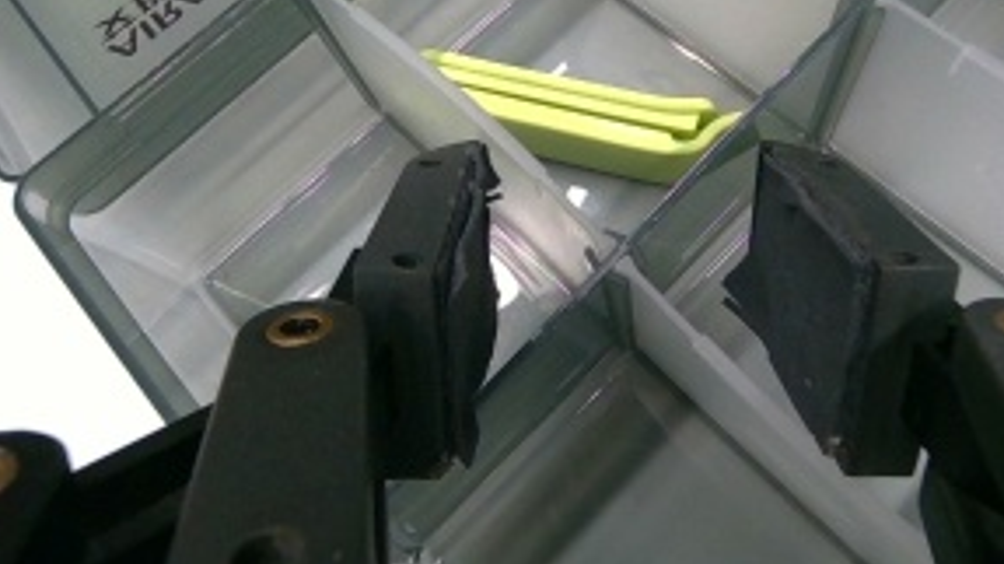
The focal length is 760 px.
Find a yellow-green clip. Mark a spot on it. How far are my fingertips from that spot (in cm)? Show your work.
Where the fingertips would meet: pixel (637, 220), depth ≈ 11.2 cm
Yellow-green clip: pixel (634, 134), depth ≈ 12.3 cm
Forward = object depth - fingertip depth = 12.3 - 11.2 = 1.1 cm
Right of the fingertips ≈ 0.1 cm
Down from the fingertips ≈ -1.4 cm
Straight-line distance = sqrt(forward^2 + right^2 + down^2) = sqrt(1.1^2 + 0.1^2 + (-1.4)^2) = 1.8 cm
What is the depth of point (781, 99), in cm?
9.2
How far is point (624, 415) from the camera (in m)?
0.121
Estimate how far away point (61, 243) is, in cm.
9.8
